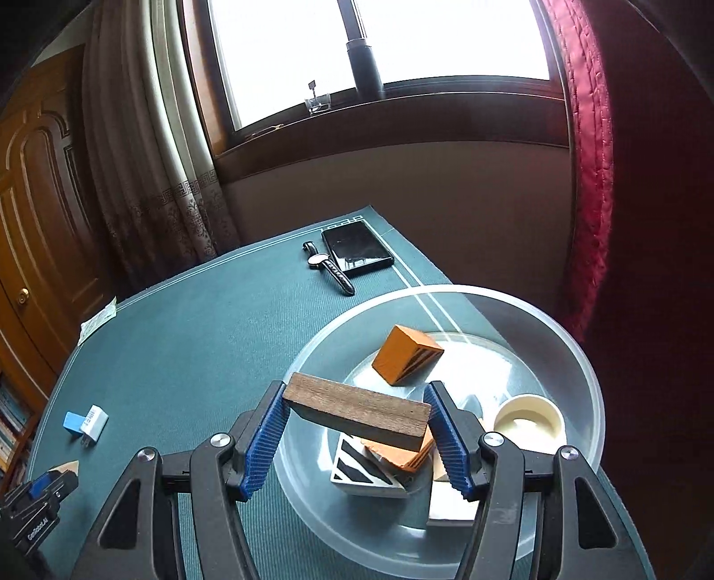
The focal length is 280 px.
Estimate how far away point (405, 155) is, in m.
0.551
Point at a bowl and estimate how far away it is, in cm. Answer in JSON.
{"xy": [504, 349], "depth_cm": 21.4}
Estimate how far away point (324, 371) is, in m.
0.219
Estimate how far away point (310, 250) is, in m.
0.412
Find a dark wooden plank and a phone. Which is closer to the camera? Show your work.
Dark wooden plank: pixel (395, 421), depth ≈ 9.5 cm
Phone: pixel (355, 248), depth ≈ 39.2 cm
Depths: 9.5 < 39.2
Closer: dark wooden plank
